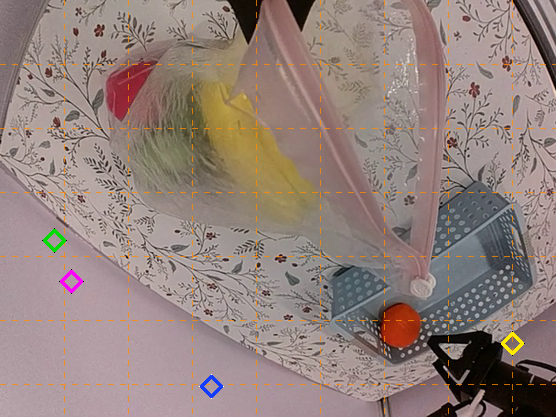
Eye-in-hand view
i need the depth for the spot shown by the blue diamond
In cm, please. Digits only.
46.8
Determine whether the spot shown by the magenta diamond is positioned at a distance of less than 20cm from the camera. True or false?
False.
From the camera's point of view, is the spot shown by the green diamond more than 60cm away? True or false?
False.
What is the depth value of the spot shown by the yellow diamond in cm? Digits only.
56.0
